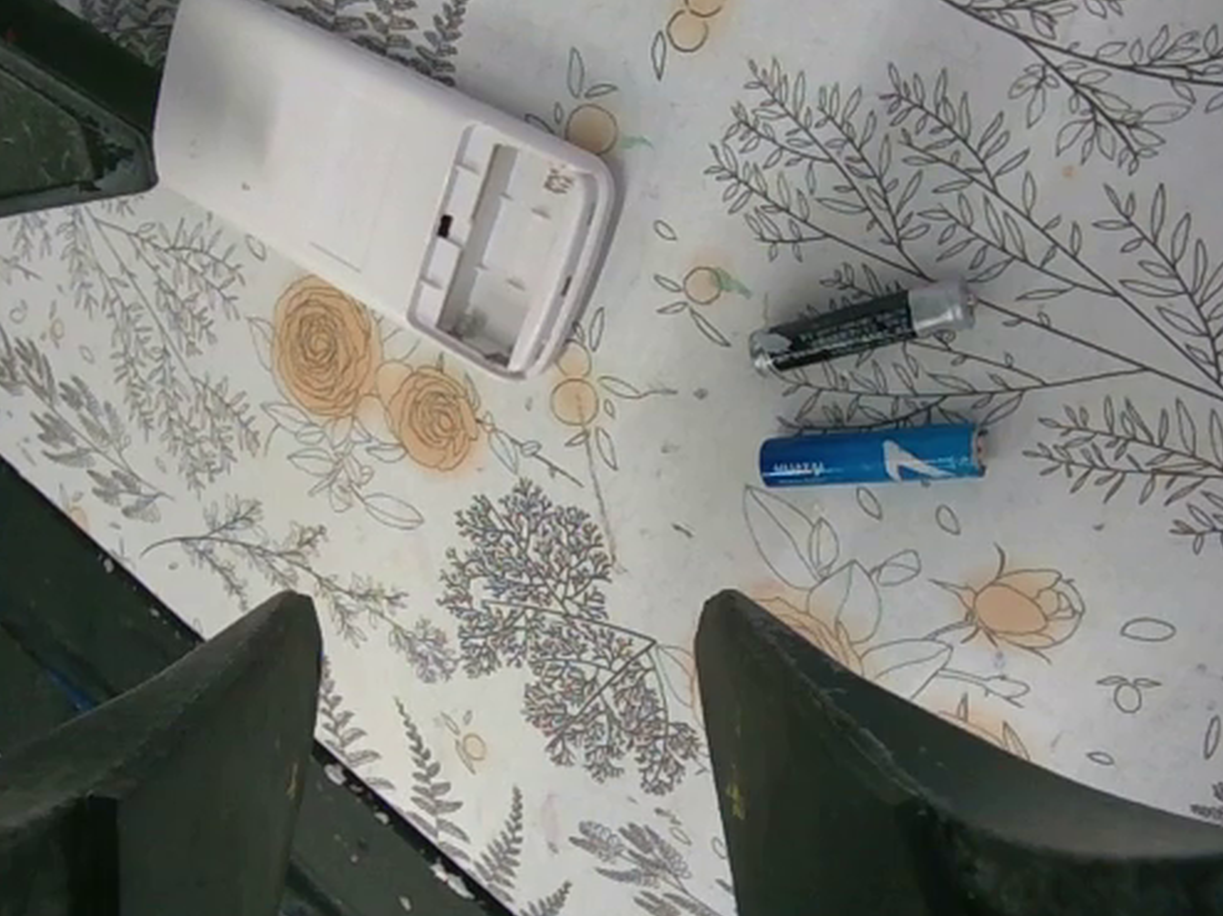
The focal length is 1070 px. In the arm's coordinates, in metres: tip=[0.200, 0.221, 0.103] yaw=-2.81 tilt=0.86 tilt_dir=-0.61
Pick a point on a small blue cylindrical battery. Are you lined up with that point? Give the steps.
Small blue cylindrical battery: pixel (922, 454)
Spot straight below the gripper: (772, 487)
Error right in the picture ≈ 0.032 m
Error up in the picture ≈ 0.011 m
Picture right, in the arm's axes = (cos(yaw), sin(yaw)) = (cos(-2.81), sin(-2.81)) = (-0.946, -0.326)
Picture up, in the arm's axes = (-sin(yaw), cos(yaw)) = (0.326, -0.946)
Move = error right × picture right + error up × picture up = 0.032 × (-0.946, -0.326) + 0.011 × (0.326, -0.946) = (-0.027, -0.021) m
New position = tip + move = (0.200, 0.221) + (-0.027, -0.021) = (0.173, 0.200) m
Length of the move = √((-0.027)² + (-0.021)²) = 0.034 m
Lined up (within 0.02 m)? 0.034 ≥ 0.02, so no
